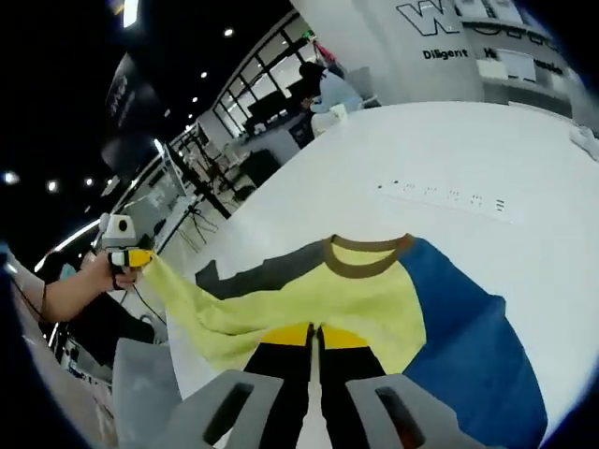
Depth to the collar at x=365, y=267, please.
0.257m
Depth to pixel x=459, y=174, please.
0.272m
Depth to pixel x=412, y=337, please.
0.164m
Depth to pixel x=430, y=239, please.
0.234m
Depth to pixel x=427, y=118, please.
0.467m
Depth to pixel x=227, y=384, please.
0.048m
